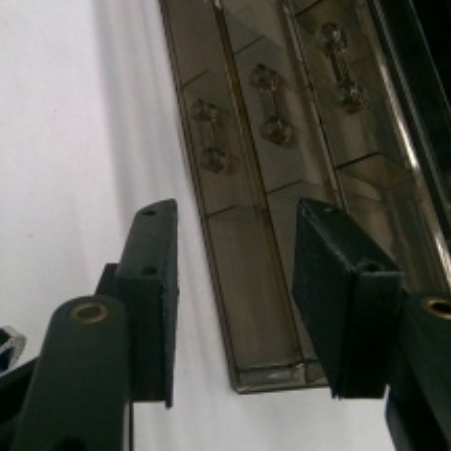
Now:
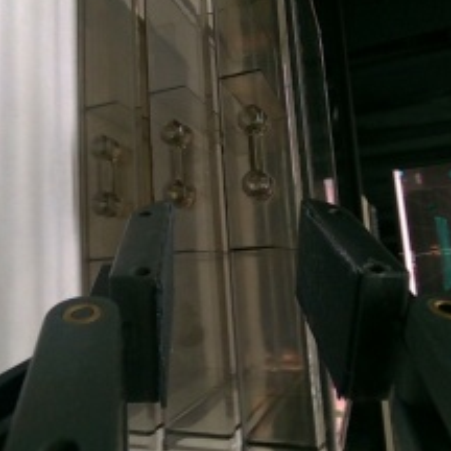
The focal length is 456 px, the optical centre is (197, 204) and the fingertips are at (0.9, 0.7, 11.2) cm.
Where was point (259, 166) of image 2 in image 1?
[345, 77]
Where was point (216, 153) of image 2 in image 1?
[307, 94]
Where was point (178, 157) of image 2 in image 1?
[269, 97]
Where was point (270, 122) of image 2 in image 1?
[349, 35]
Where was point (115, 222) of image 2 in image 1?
[224, 174]
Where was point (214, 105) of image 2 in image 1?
[297, 55]
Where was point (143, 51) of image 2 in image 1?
[222, 27]
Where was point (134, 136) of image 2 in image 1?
[227, 97]
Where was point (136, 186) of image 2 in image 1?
[236, 136]
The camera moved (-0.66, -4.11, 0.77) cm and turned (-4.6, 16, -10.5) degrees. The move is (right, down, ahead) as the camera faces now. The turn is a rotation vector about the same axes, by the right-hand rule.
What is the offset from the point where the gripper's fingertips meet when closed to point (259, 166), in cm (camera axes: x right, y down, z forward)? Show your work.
In image 1: (345, 77)
Lens distortion: small
Without the rotation = (345, 77) rotated by (4.6, -16, 10.5) degrees = (238, 62)
Shift in y = 62 - 166 = -104 px
Pixels from centre = 62 - 204 = -142 px
Depth = (focal length · move down - pixels from centre · move ahead) / shift = (456 · (-4.11) - (-142) · 0.77) / (-104) = (-1874.16 - (-109.34)) / (-104) = -1764.82 / (-104) = 17.0 cm
Right of the camera = (x - centre x) · depth / focal length = (259 - 197) · 17.0 / 456 = 2.3 cm
Down from the camera = (y - centre y) · depth / focal length = (166 - 204) · 17.0 / 456 = -1.4 cm
Offset = (right, down, depth) - fingertips = (2.3, -1.4, 17.0) - (0.9, 0.7, 11.2) = (1.4, -2.1, 5.8) cm
Between the fingers? no
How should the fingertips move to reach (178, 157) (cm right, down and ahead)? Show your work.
In image 1: (269, 97)
Lens distortion: small
Without the rotation = (269, 97) rotated by (4.6, -16, 10.5) degrees = (164, 62)
Shift in y = 62 - 157 = -95 px
Pixels from centre = 62 - 204 = -142 px
Depth = (focal length · move down - pixels from centre · move ahead) / shift = (456 · (-4.11) - (-142) · 0.77) / (-95) = (-1874.16 - (-109.34)) / (-95) = -1764.82 / (-95) = 18.6 cm
Right of the camera = (x - centre x) · depth / focal length = (178 - 197) · 18.6 / 456 = -0.8 cm
Down from the camera = (y - centre y) · depth / focal length = (157 - 204) · 18.6 / 456 = -1.9 cm
Offset = (right, down, depth) - fingertips = (-0.8, -1.9, 18.6) - (0.9, 0.7, 11.2) = (-1.7, -2.6, 7.4) cm
Between the fingers? no
